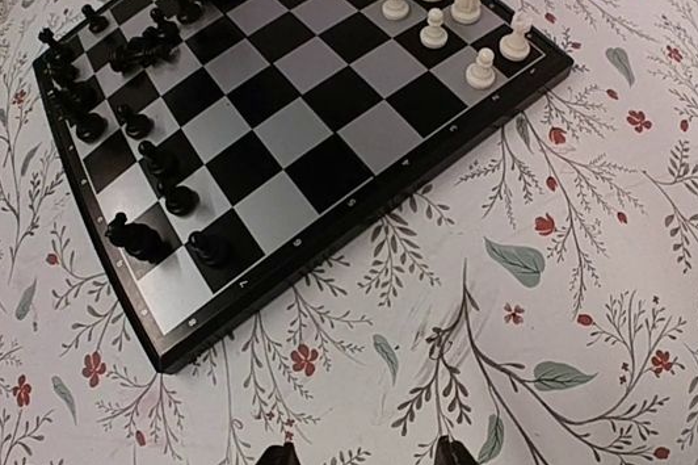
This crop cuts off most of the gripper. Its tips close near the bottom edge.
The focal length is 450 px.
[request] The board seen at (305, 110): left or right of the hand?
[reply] left
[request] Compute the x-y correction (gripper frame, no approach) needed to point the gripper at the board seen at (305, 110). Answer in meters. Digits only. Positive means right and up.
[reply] (-0.028, 0.048)
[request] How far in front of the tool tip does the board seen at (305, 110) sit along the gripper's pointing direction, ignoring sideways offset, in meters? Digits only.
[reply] 0.174
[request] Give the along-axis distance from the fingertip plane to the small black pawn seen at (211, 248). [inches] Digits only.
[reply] 4.6
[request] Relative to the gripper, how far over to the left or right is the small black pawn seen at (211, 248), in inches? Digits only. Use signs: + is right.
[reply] -2.7
